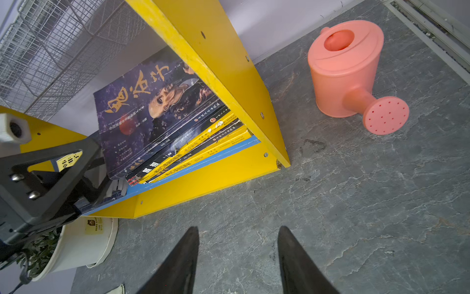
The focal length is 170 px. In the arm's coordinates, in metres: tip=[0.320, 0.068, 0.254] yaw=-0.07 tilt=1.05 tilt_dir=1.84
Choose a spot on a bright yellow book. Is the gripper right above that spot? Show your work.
Bright yellow book: pixel (242, 134)
Where the gripper would land: (308, 234)
Offset right in the picture ≈ -0.036 m
Offset up in the picture ≈ 0.116 m
Picture right, in the arm's axes = (cos(yaw), sin(yaw)) = (cos(-0.07), sin(-0.07)) = (0.998, -0.070)
Picture up, in the arm's axes = (-sin(yaw), cos(yaw)) = (0.070, 0.998)
Move = offset right * picture right + offset up * picture up = -0.036 * (0.998, -0.070) + 0.116 * (0.070, 0.998) = (-0.028, 0.118) m
New position = tip + move = (0.320, 0.068) + (-0.028, 0.118) = (0.292, 0.186) m
Distance to move = sqrt((-0.028)^2 + 0.118^2) = 0.121 m
Lined up (within 0.02 m)? 0.121 >= 0.02, so no
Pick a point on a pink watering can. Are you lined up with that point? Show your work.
Pink watering can: pixel (345, 50)
Where the gripper would land: (308, 234)
Offset right in the picture ≈ 0.114 m
Offset up in the picture ≈ 0.216 m
Picture right, in the arm's axes = (cos(yaw), sin(yaw)) = (cos(-0.07), sin(-0.07)) = (0.998, -0.070)
Picture up, in the arm's axes = (-sin(yaw), cos(yaw)) = (0.070, 0.998)
Move = offset right * picture right + offset up * picture up = 0.114 * (0.998, -0.070) + 0.216 * (0.070, 0.998) = (0.129, 0.208) m
New position = tip + move = (0.320, 0.068) + (0.129, 0.208) = (0.449, 0.276) m
Distance to move = sqrt(0.129^2 + 0.208^2) = 0.245 m
Lined up (within 0.02 m)? 0.245 >= 0.02, so no
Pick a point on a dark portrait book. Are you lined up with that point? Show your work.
Dark portrait book: pixel (159, 99)
Where the gripper would land: (308, 234)
Offset right in the picture ≈ -0.133 m
Offset up in the picture ≈ 0.163 m
Picture right, in the arm's axes = (cos(yaw), sin(yaw)) = (cos(-0.07), sin(-0.07)) = (0.998, -0.070)
Picture up, in the arm's axes = (-sin(yaw), cos(yaw)) = (0.070, 0.998)
Move = offset right * picture right + offset up * picture up = -0.133 * (0.998, -0.070) + 0.163 * (0.070, 0.998) = (-0.121, 0.172) m
New position = tip + move = (0.320, 0.068) + (-0.121, 0.172) = (0.199, 0.240) m
Distance to move = sqrt((-0.121)^2 + 0.172^2) = 0.210 m
Lined up (within 0.02 m)? 0.210 >= 0.02, so no
